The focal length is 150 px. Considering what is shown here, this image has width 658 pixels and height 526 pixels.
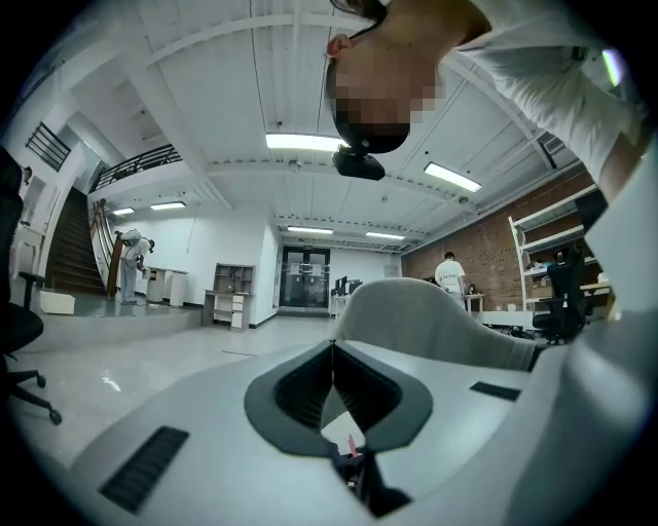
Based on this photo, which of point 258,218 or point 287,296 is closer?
point 258,218

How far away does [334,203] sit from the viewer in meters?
3.571

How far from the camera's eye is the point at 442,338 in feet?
0.964

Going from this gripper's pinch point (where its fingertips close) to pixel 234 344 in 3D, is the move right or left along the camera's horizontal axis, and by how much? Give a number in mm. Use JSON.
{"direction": "left", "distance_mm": 1369}

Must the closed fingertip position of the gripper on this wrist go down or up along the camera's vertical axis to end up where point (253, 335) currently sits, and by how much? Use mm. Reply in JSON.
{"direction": "down", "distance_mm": 1219}

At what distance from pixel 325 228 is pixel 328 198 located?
0.874m

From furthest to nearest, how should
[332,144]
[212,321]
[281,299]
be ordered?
1. [281,299]
2. [212,321]
3. [332,144]

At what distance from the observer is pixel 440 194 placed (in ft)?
8.767

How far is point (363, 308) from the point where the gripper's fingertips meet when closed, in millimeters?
226

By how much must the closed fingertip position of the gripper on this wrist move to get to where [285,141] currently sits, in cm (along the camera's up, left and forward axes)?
(149.7, 54.2, 139.3)

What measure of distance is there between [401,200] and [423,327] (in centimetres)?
361.8

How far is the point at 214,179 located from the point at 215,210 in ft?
3.695

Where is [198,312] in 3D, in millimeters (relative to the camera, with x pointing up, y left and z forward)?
(-950, 2541, 2382)

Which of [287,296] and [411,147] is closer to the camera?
[411,147]

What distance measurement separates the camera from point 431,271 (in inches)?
175.09

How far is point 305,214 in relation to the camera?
4079mm

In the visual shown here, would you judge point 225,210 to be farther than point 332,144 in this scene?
Yes

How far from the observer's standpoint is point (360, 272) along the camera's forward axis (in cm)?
495.5

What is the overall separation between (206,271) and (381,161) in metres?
4.133

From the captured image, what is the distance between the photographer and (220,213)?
3227 millimetres

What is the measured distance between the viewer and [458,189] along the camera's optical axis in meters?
2.534

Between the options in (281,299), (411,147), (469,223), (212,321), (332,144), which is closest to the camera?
(332,144)

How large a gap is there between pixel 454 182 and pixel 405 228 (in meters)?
2.685

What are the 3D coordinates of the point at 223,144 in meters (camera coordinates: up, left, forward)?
(1.863, 1.666, 1.763)

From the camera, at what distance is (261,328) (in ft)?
9.833

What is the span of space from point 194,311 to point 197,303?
63.7 centimetres

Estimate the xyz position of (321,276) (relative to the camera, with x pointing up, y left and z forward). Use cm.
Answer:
(-41.7, 30.0, 484.9)
